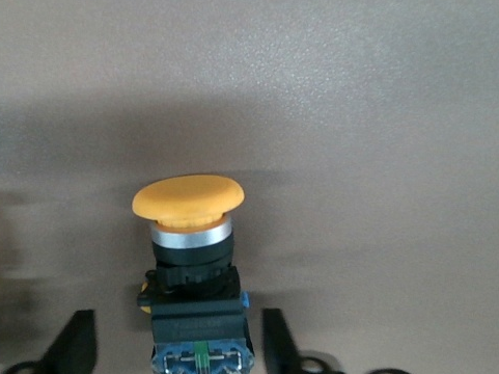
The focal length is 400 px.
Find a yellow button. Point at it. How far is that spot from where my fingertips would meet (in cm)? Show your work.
Where the fingertips would meet: pixel (178, 325), depth ≈ 16.4 cm
Yellow button: pixel (194, 201), depth ≈ 13.7 cm
Forward = object depth - fingertip depth = 13.7 - 16.4 = -2.7 cm
Right of the fingertips ≈ 0.7 cm
Down from the fingertips ≈ -5.2 cm
Total distance = √(forward² + right² + down²) = √((-2.7)² + 0.7² + (-5.2)²) = 5.9 cm
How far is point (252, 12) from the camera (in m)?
0.148
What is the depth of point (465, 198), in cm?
16.1
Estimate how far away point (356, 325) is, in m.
0.172
